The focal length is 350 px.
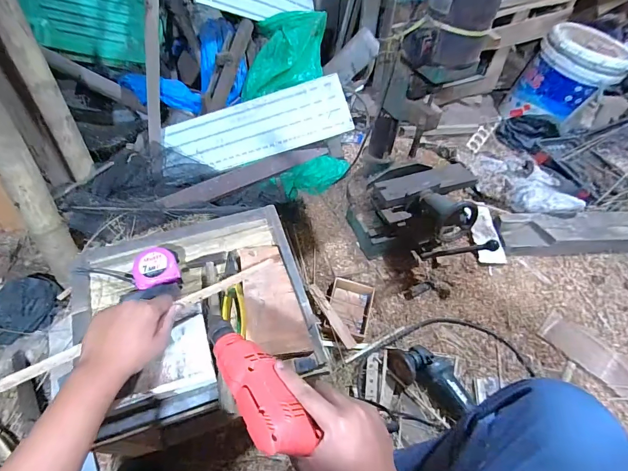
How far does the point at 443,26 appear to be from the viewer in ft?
2.172

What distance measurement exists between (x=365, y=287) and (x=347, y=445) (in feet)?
2.225

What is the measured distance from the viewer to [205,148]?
1.209 metres

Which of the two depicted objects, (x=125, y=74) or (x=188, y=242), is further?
(x=125, y=74)

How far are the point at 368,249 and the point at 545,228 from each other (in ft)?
1.873

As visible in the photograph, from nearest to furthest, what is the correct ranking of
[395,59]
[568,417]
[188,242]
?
[568,417], [188,242], [395,59]

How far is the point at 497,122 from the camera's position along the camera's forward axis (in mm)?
1608

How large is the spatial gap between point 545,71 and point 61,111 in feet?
5.641

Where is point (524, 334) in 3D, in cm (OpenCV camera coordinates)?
(57.1, 27.1, 103.3)

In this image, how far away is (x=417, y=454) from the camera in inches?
23.17

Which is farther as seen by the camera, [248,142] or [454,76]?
[248,142]

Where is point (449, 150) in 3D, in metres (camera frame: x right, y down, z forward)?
(0.480, -0.307, 1.329)

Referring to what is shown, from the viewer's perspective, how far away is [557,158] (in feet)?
4.622

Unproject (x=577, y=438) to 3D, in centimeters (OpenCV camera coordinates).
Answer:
(27.9, 21.8, 40.9)

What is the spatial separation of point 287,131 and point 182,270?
2.366 ft

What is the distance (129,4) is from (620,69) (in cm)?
183.0

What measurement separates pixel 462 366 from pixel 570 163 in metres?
0.933

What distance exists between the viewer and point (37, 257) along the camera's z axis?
1.042 meters

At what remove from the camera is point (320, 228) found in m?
1.160

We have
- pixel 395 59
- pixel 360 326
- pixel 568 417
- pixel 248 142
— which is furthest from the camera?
pixel 248 142

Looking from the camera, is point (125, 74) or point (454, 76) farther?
point (125, 74)

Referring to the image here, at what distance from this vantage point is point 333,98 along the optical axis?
1.248 meters

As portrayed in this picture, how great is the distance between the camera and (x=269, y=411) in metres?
0.368
